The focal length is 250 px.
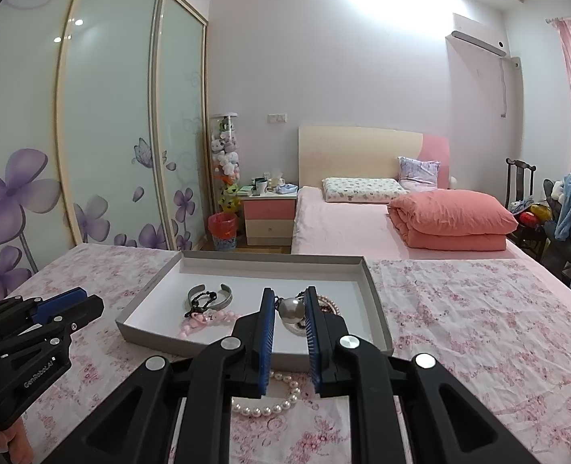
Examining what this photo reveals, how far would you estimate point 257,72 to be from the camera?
1978mm

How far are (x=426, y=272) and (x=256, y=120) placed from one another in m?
2.147

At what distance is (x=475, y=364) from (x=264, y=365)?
285 mm

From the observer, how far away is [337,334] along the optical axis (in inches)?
3.35

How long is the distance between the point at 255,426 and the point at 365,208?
1.668 metres

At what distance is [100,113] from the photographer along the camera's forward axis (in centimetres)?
89.6

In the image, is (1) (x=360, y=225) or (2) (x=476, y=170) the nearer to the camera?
(1) (x=360, y=225)

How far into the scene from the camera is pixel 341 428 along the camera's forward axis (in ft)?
0.542

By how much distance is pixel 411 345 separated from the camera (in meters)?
0.249

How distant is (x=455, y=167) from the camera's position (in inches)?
81.84

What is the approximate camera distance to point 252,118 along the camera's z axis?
214.8 centimetres

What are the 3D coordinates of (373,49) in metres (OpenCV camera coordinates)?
(0.829, -1.741, 1.775)

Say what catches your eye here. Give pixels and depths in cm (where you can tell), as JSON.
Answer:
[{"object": "folded orange quilt", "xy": [451, 217], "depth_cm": 102.3}, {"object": "nightstand", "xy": [268, 217], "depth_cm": 210.0}, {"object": "white pearl bracelet", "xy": [268, 403]}, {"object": "large pearl bead", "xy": [291, 309], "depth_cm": 12.2}]

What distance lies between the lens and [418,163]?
77.23 inches

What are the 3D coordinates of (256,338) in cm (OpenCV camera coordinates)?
(-1.0, 3.8, 8.1)

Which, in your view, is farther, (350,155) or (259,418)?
(350,155)

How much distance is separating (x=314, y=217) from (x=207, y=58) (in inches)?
75.82

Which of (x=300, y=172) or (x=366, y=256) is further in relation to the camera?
(x=300, y=172)
